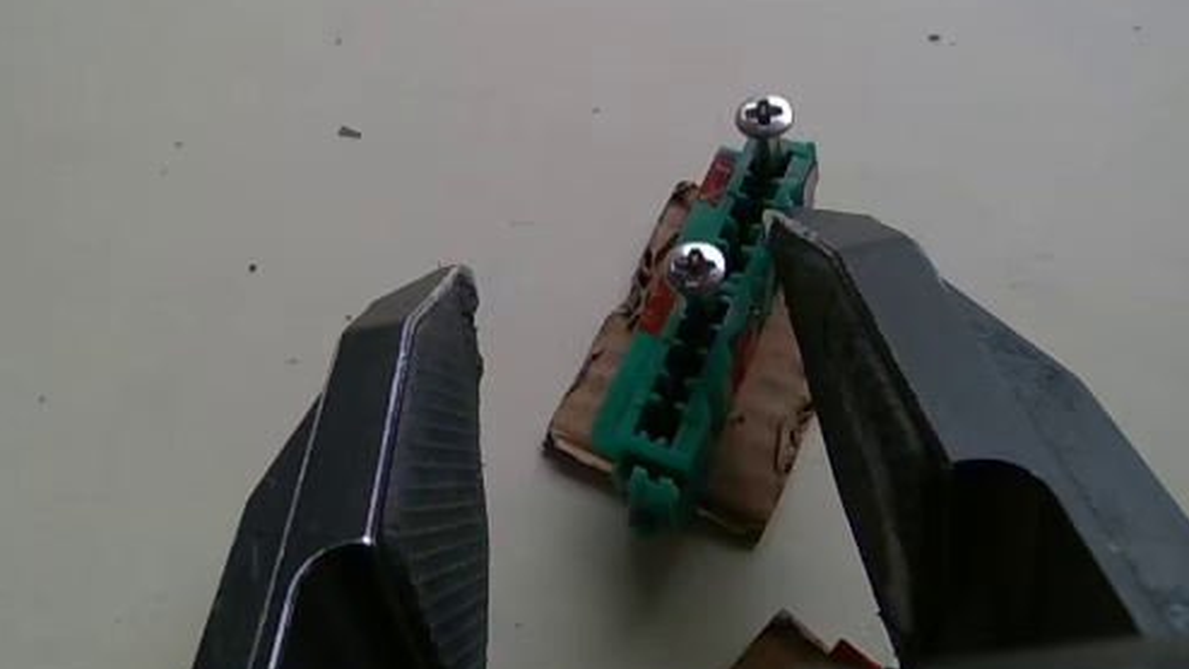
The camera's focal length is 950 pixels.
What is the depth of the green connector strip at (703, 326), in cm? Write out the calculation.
Real size ≈ 1.3 cm
Opposite edges: (644, 304), (754, 346)
Size in the image = √((754 − 644)² + (346 − 304)²) = 118 px
Depth = focal length × real size / size in the image = 950 × 1.3 / 118 = 10.5 cm
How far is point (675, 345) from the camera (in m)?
0.100
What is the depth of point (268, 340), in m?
0.115
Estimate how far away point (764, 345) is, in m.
0.110
